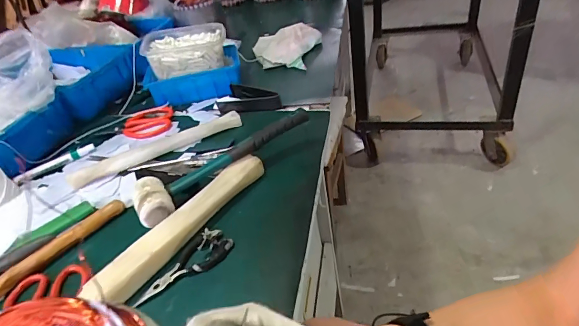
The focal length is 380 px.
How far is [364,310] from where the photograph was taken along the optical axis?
1169 millimetres

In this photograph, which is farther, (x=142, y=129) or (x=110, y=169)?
(x=142, y=129)

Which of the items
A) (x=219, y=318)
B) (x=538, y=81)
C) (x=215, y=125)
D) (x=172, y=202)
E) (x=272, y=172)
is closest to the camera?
(x=219, y=318)

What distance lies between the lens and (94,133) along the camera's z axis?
70.9cm

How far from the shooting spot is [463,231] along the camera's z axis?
1355mm

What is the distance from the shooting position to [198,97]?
78.2 cm

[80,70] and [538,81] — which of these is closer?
[80,70]

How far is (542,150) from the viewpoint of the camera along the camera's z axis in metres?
1.539

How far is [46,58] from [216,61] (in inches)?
11.92

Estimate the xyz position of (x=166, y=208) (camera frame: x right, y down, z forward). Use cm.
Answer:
(-16.3, 6.0, 50.2)

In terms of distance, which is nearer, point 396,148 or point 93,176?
point 93,176

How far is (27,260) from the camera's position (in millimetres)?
482

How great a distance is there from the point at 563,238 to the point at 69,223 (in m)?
1.497

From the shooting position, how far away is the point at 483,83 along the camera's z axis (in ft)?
6.958

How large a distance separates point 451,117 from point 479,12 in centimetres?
77.1

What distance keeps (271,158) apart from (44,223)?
344 millimetres

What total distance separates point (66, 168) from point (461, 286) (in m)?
1.144

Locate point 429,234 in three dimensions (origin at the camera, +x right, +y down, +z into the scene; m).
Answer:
(0.511, 0.263, 1.385)

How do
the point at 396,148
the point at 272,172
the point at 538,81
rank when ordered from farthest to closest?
the point at 538,81
the point at 396,148
the point at 272,172

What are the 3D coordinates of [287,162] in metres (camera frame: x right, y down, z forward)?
(-0.003, 0.000, 0.618)

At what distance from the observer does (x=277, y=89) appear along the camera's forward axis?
0.903 meters

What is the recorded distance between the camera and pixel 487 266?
4.003ft

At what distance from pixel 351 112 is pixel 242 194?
1383mm
